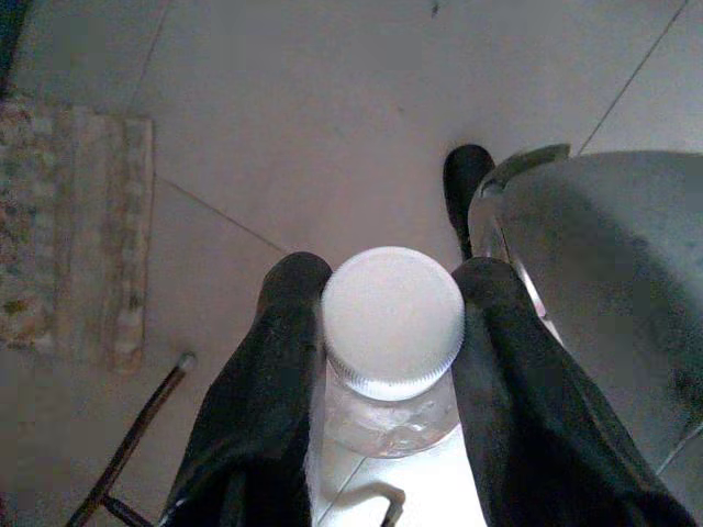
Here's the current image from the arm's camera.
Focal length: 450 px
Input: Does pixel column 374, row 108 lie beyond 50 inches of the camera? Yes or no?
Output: No.
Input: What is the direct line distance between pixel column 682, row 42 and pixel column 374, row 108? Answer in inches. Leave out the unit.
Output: 15.1
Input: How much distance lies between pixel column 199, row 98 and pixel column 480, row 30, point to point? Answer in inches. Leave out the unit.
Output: 15.6
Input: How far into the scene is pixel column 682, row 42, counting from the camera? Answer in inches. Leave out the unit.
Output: 21.4
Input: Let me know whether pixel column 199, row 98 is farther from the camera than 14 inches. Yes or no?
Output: Yes.
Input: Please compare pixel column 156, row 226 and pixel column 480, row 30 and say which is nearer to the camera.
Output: pixel column 480, row 30
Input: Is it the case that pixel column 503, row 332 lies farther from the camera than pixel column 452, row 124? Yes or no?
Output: No.
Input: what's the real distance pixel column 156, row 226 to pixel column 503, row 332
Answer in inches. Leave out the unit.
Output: 28.2
